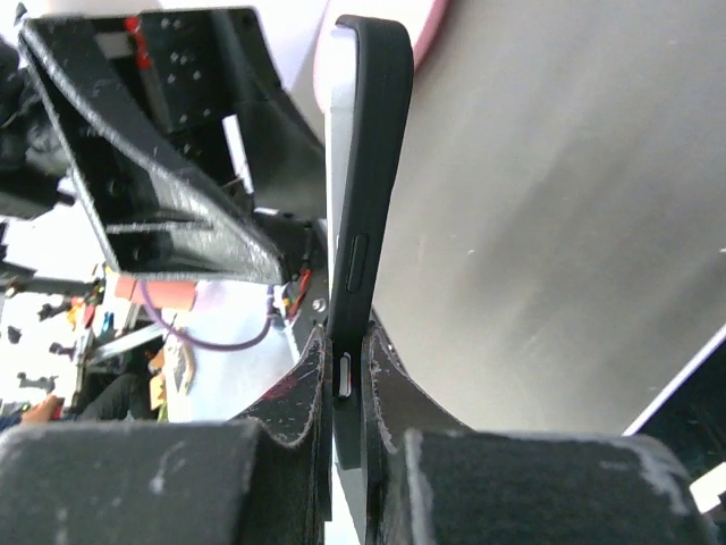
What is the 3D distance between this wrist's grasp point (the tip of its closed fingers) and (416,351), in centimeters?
19.1

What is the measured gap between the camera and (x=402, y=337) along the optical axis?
0.349 metres

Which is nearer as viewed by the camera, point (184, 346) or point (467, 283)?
point (467, 283)

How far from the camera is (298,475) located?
46 mm

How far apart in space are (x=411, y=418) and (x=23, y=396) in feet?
10.842

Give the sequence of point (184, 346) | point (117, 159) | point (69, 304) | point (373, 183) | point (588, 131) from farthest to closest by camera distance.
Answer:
point (69, 304)
point (184, 346)
point (588, 131)
point (117, 159)
point (373, 183)

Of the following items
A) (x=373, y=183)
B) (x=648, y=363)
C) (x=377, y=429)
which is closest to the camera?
(x=377, y=429)

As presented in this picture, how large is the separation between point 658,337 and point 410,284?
180mm

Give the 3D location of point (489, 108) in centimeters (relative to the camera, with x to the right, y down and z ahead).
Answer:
(8.9, -11.8, 31.1)

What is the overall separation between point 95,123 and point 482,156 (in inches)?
9.33

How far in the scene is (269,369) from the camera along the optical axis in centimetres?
52.4

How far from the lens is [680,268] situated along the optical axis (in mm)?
199

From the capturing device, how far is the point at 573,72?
0.261 metres

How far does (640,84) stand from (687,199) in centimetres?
6.9

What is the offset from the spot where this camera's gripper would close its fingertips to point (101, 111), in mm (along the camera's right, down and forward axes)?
(-90, -79, 8)

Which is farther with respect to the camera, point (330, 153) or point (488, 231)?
point (488, 231)

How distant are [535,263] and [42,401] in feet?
10.279

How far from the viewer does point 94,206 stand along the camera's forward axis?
177 millimetres

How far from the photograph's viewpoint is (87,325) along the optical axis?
2639mm

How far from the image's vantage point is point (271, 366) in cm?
52.0

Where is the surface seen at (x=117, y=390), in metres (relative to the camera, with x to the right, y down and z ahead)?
(-1.450, 0.672, 2.604)

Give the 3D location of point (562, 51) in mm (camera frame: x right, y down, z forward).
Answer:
(122, -138, 270)

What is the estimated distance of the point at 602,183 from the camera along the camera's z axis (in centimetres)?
23.5

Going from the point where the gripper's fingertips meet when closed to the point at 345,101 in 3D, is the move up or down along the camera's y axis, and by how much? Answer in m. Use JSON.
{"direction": "up", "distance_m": 0.057}

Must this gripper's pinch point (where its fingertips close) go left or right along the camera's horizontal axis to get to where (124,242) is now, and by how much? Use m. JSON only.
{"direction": "left", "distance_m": 0.098}

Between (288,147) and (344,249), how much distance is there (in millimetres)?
128

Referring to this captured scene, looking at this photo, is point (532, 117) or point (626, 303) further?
point (532, 117)
